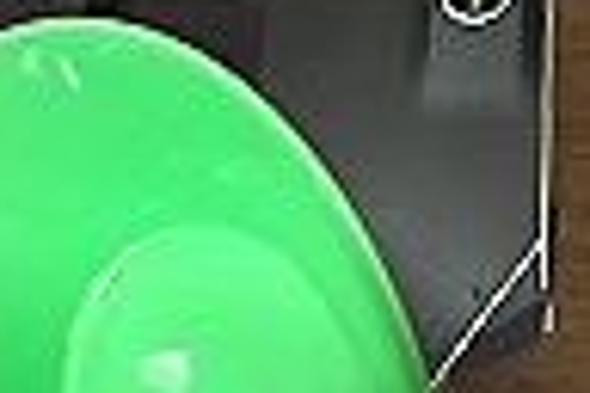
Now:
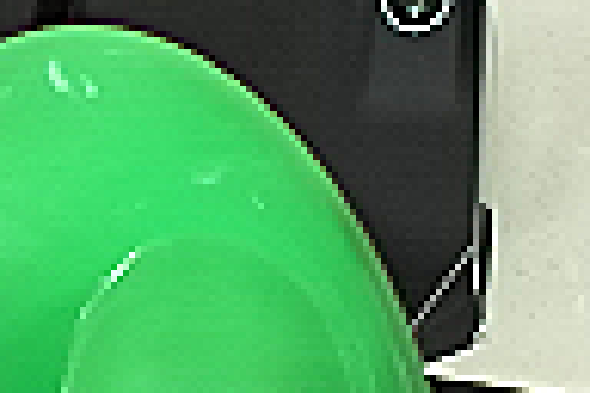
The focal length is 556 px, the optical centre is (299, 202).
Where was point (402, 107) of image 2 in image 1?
[462, 100]
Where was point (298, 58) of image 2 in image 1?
[352, 51]
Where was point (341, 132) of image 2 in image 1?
[398, 125]
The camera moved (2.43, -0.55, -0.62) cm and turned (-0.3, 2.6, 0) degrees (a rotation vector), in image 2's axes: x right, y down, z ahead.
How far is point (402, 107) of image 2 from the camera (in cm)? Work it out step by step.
Same point in image 1: (462, 100)
Lens distortion: small
Without the rotation = (462, 100) rotated by (0.3, -2.6, 0) degrees = (435, 98)
Parallax in x = 435 − 402 = 33 px
Pixels from centre = 435 − 299 = 136 px
Depth = (focal length × move right − pixels from centre × move ahead) ÷ parallax = (556 × 2.43 − 136 × (-0.62)) ÷ 33 = (1351.08 − (-84.32)) ÷ 33 = 1435.4 ÷ 33 = 43.5 cm
